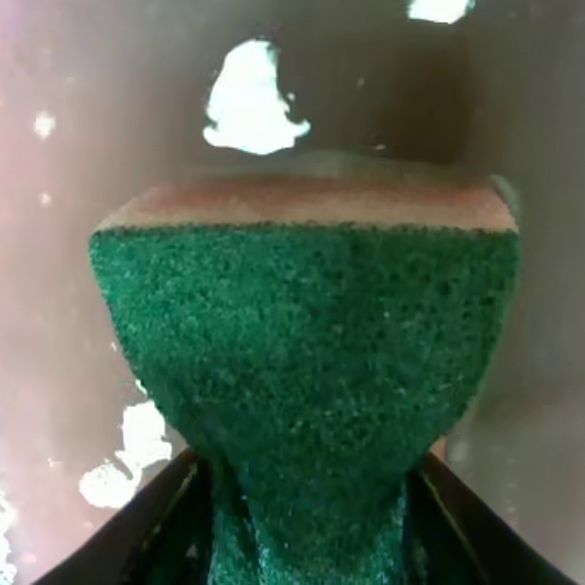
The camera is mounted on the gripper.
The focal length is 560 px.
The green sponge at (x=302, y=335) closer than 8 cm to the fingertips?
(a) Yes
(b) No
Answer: a
